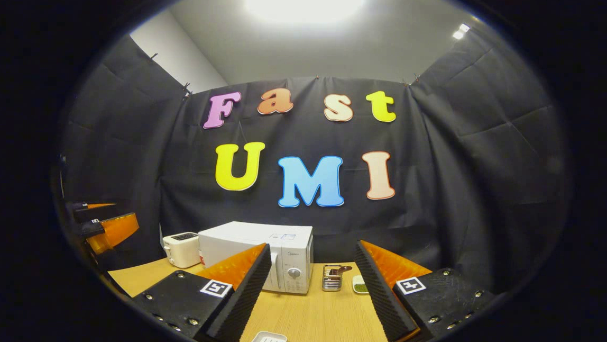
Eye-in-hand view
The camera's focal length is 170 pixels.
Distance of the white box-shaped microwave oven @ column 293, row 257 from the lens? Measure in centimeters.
45.5 cm
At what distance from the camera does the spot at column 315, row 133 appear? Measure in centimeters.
94.9 cm
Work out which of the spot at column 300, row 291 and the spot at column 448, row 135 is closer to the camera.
the spot at column 300, row 291
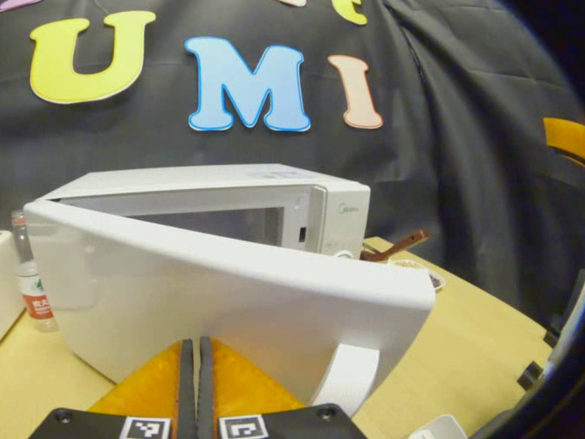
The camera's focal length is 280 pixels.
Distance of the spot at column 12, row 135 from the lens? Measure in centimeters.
35.2 cm
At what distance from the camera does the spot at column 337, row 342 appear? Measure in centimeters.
11.7 cm
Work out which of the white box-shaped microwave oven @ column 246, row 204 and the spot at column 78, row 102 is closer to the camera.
the white box-shaped microwave oven @ column 246, row 204
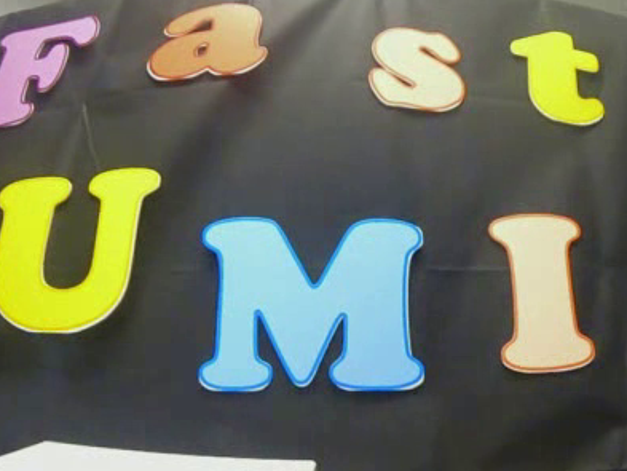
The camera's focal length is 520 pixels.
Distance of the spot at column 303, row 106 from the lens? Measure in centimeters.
90.0 cm
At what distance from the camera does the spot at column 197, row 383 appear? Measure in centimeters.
72.8 cm
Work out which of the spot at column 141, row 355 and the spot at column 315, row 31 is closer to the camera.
the spot at column 141, row 355
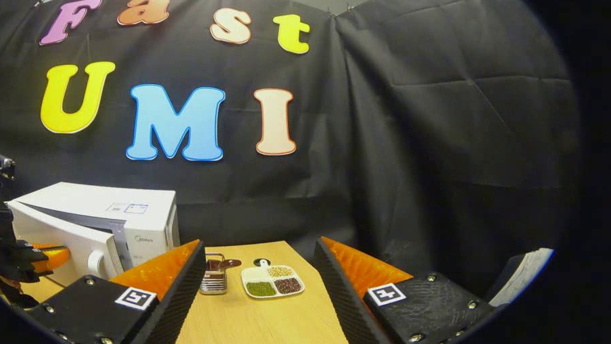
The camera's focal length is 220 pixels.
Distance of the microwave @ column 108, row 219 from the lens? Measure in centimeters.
26.3 cm
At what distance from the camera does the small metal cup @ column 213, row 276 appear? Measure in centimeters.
40.9 cm
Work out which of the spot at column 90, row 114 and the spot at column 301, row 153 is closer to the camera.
the spot at column 90, row 114
